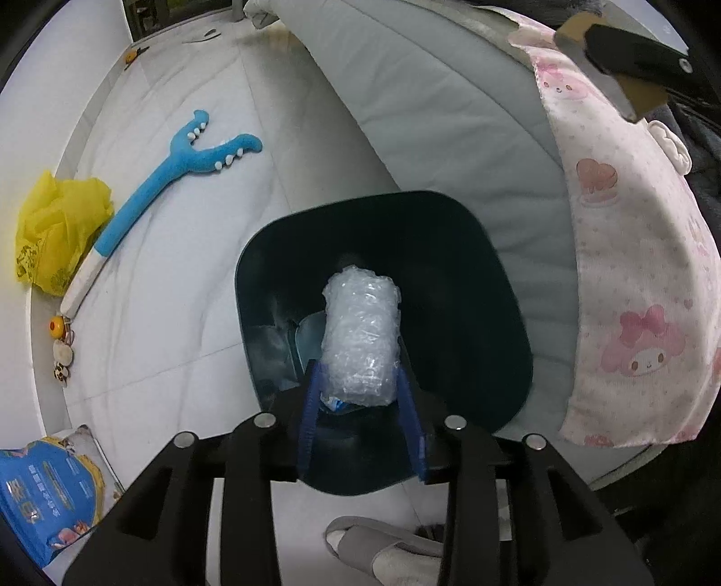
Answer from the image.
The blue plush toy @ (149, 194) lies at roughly 47 cm from the camera.
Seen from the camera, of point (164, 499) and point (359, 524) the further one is point (359, 524).
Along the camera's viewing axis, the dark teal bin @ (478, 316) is 27 cm out.
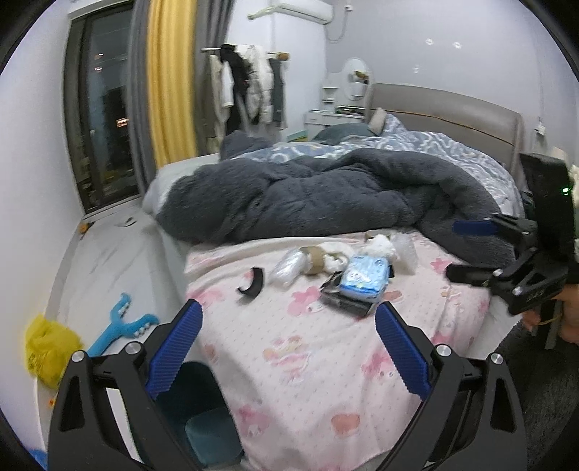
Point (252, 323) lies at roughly 27 cm from the camera.
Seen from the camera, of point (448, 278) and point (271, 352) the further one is point (271, 352).
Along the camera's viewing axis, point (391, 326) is 9 cm out.
